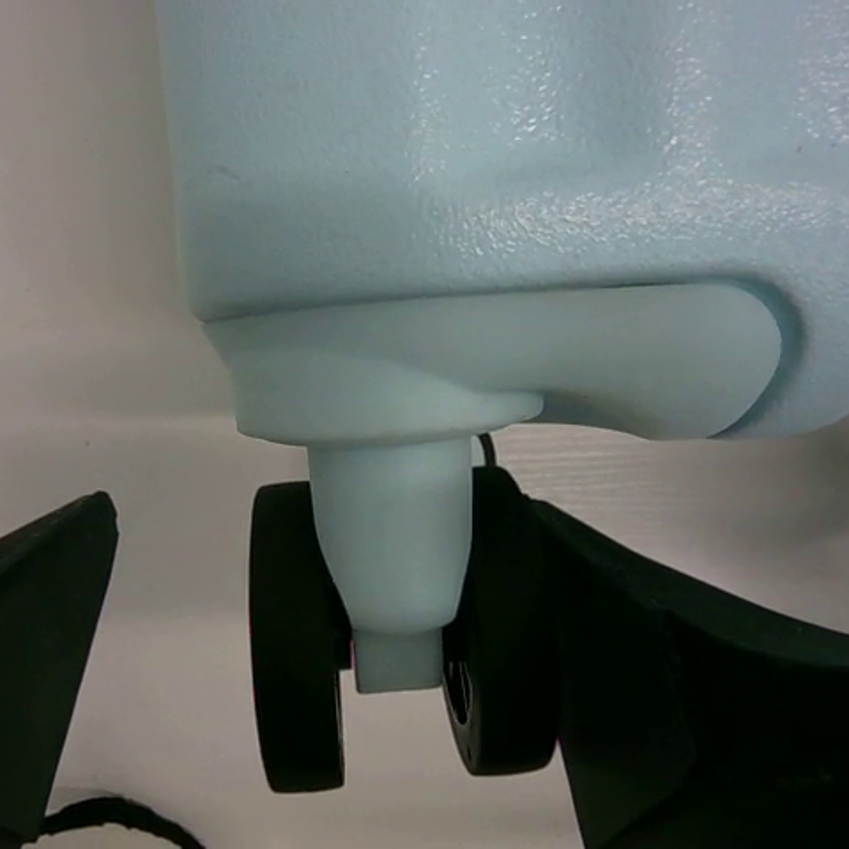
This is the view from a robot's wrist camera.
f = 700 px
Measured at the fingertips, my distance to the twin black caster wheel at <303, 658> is 4.8 cm.
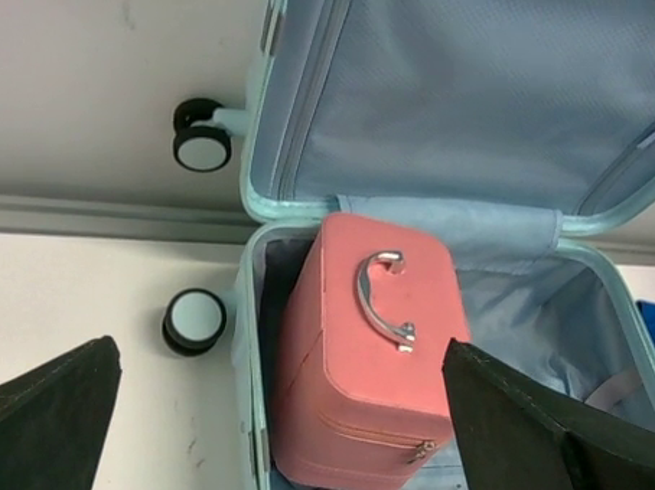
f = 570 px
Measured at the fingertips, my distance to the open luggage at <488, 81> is 37.0 cm.
